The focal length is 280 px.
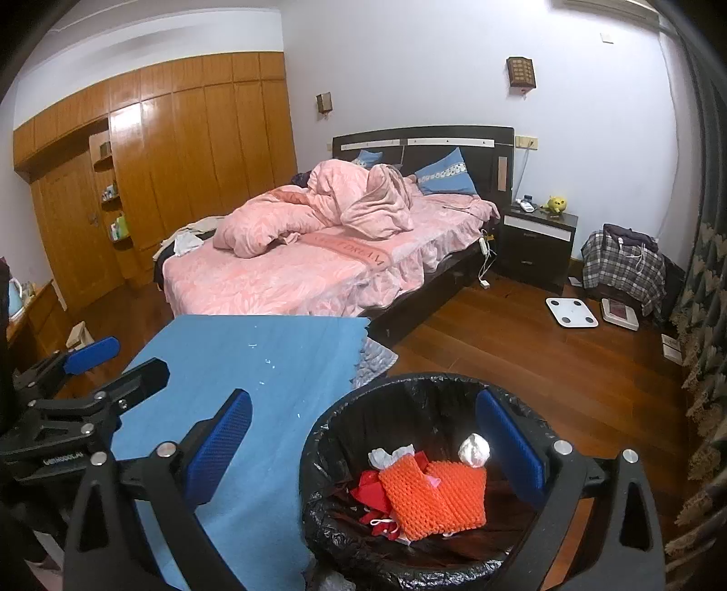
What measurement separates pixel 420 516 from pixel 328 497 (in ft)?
0.44

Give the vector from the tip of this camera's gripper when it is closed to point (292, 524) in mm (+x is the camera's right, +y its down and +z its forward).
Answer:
(-88, 223, 128)

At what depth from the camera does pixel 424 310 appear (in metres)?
1.37

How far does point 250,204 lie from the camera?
57.43 inches

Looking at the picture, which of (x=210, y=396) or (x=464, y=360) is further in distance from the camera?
(x=464, y=360)

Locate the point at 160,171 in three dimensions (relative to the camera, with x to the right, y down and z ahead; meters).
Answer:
(-2.219, -1.515, 2.166)

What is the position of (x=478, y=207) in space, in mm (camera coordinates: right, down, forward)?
(758, -678, 1647)

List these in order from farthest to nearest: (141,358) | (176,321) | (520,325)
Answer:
(520,325) → (176,321) → (141,358)

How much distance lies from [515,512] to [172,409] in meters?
0.60

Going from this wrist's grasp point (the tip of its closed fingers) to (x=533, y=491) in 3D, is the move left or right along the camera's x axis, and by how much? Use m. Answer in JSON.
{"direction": "right", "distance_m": 0.053}

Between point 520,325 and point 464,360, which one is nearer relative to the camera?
point 464,360

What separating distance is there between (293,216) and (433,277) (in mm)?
739

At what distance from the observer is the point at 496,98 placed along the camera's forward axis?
4.698 ft

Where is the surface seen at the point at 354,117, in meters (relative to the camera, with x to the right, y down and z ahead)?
(-0.100, -2.018, 2.414)

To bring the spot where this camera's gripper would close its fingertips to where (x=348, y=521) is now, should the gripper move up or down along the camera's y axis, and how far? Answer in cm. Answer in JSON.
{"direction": "down", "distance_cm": 20.6}

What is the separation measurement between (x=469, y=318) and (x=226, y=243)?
1.33 meters

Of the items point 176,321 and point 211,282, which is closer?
point 176,321

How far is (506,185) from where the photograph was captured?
169.7cm

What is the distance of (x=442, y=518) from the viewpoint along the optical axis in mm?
282

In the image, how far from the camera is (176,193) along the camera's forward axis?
2.42 metres

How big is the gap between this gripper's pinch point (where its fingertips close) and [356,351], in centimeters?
41.4

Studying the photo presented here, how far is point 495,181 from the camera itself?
173.9 centimetres

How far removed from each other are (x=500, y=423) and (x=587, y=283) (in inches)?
74.50

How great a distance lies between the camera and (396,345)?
1.30 meters

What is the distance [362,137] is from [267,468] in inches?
113.17

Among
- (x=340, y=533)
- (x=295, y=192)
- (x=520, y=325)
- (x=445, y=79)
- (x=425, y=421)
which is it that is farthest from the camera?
(x=445, y=79)

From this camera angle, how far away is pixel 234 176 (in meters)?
2.88
